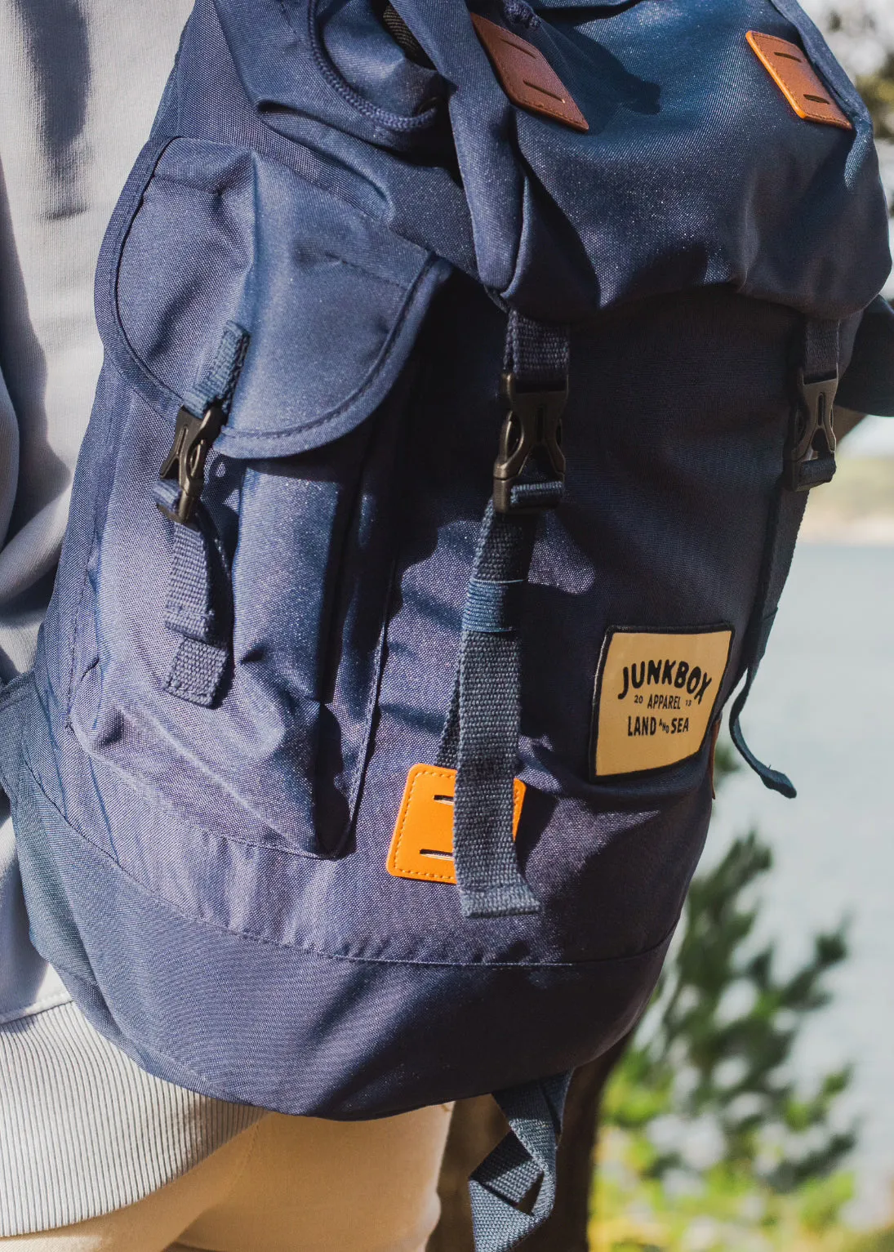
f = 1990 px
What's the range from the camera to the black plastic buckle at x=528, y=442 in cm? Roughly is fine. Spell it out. Eighty-one centimetres
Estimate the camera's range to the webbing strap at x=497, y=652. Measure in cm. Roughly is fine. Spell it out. Eighty-three centimetres
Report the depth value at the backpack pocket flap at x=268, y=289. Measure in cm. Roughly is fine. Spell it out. Eighty-two centimetres
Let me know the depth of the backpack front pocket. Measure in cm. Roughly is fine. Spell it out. Eighty-three centimetres
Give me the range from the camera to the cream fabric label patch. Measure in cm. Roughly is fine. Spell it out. Ninety-one centimetres
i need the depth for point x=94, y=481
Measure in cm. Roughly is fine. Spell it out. Eighty-nine centimetres
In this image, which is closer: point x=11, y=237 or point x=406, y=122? Point x=406, y=122
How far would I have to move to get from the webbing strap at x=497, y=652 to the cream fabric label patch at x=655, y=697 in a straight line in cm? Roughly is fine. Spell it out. Eleven centimetres
